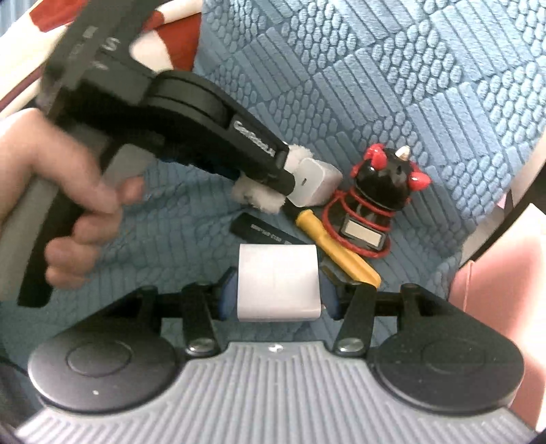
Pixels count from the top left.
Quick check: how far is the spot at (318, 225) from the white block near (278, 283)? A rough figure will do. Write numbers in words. ninety-nine millimetres
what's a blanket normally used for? It's normally used to cover someone and keep them warm.
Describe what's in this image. A hand holds a dark power-tool-like object on the left, above a quilted blue-grey cloth with a black-and-red figurine, a yellow stick and some black and white pieces on it, while the gripper's black jaws show at the bottom around a white square.
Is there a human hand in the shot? Yes, a hand is visible at the left edge.
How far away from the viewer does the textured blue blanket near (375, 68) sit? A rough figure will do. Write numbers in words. one hundred fifty-four millimetres
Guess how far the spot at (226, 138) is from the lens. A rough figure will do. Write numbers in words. one hundred five millimetres
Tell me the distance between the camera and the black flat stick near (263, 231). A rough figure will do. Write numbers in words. two hundred nineteen millimetres
